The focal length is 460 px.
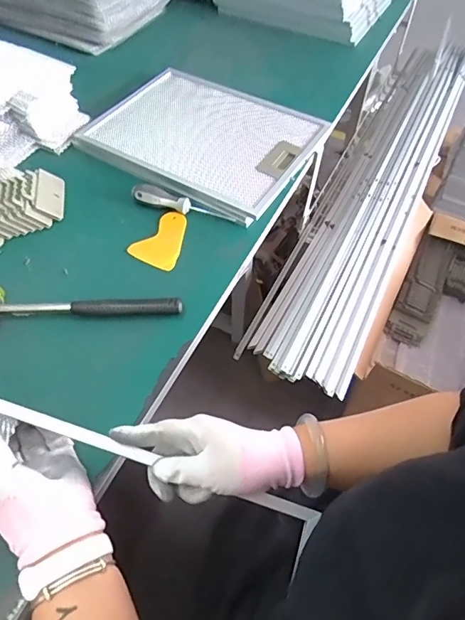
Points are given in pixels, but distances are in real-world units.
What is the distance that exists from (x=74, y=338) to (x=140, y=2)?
29.88 inches

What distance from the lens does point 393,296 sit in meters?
1.051

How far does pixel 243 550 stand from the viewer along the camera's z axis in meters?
0.499

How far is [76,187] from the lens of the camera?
2.291ft

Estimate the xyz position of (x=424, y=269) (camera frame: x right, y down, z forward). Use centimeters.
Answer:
(46.1, -9.8, 110.0)

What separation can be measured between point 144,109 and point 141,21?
35.2 centimetres

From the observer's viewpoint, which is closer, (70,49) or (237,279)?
(237,279)

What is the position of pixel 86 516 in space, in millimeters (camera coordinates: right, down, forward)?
(-123, 174, 385)

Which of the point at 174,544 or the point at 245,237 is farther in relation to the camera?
the point at 245,237

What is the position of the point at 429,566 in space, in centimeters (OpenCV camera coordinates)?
(10.1, 13.1, 23.4)

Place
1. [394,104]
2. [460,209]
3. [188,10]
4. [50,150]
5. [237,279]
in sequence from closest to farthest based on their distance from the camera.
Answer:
[237,279] < [50,150] < [188,10] < [394,104] < [460,209]

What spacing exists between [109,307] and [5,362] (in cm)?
13.4

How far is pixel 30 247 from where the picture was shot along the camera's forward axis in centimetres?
62.9

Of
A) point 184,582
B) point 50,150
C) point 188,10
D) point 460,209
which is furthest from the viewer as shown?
point 460,209

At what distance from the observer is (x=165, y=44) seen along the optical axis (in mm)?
1003

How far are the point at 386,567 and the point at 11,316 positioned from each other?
483 mm

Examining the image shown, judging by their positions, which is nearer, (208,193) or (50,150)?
(208,193)

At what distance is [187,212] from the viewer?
667mm

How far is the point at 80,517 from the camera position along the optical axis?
15.02 inches

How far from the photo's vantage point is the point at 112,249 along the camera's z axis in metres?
0.629

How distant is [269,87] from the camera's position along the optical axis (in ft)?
3.519

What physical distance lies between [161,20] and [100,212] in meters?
0.608

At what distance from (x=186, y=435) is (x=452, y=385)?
2.556ft
